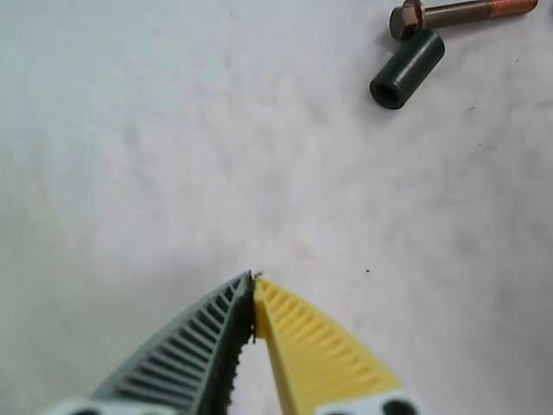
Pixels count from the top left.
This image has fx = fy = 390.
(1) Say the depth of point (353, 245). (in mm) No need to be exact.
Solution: 160mm
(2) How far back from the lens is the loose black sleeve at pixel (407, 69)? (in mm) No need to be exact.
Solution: 168mm
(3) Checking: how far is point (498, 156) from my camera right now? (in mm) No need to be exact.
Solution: 171mm
